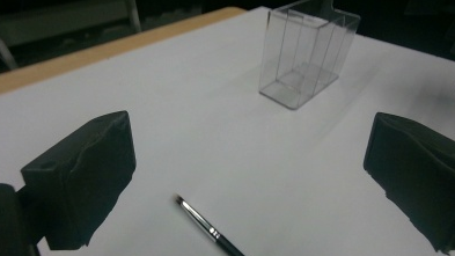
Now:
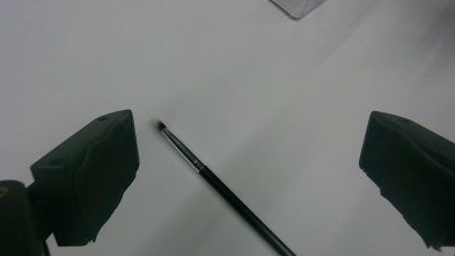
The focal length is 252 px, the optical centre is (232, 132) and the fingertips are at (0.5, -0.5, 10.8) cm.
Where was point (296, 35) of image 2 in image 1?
[295, 121]
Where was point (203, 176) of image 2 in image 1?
[220, 246]
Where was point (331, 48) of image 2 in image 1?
[328, 128]
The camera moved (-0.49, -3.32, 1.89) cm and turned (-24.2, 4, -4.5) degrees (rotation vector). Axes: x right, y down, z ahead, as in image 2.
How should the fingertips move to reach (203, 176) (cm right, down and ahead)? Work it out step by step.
Match in image 1: (220, 246)
Lens distortion: small
With the camera's turn undone = (220, 246) rotated by (24.2, -4, 4.5) degrees = (200, 131)
Disparity in y = 131 - 176 = -45 px
Pixels from centre = 131 - 132 = -1 px
Depth = (focal length · move down - pixels from centre · move ahead) / disparity = (252 · (-3.32) - (-1) · 1.89) / (-45) = (-836.64 - (-1.89)) / (-45) = -834.75 / (-45) = 18.6 cm
Right of the camera = (x - centre x) · depth / focal length = (203 - 232) · 18.6 / 252 = -2.1 cm
Down from the camera = (y - centre y) · depth / focal length = (176 - 132) · 18.6 / 252 = 3.2 cm
From the fingertips = (right, down, depth) - fingertips = (-2.1, 3.2, 18.6) - (0.5, -0.5, 10.8) = (-2.6, 3.7, 7.8) cm
Between the fingers? no
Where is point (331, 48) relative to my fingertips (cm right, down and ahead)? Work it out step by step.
Match in image 1: (328, 128)
Lens distortion: small
With the camera's turn undone = (328, 128) rotated by (24.2, -4, 4.5) degrees = (321, 23)
Disparity in y = 23 - 48 = -25 px
Pixels from centre = 23 - 132 = -109 px
Depth = (focal length · move down - pixels from centre · move ahead) / disparity = (252 · (-3.32) - (-109) · 1.89) / (-25) = (-836.64 - (-206.01)) / (-25) = -630.63 / (-25) = 25.2 cm
Right of the camera = (x - centre x) · depth / focal length = (331 - 232) · 25.2 / 252 = 9.9 cm
Down from the camera = (y - centre y) · depth / focal length = (48 - 132) · 25.2 / 252 = -8.4 cm
From the fingertips = (right, down, depth) - fingertips = (9.9, -8.4, 25.2) - (0.5, -0.5, 10.8) = (9.4, -7.9, 14.4) cm
Between the fingers? no
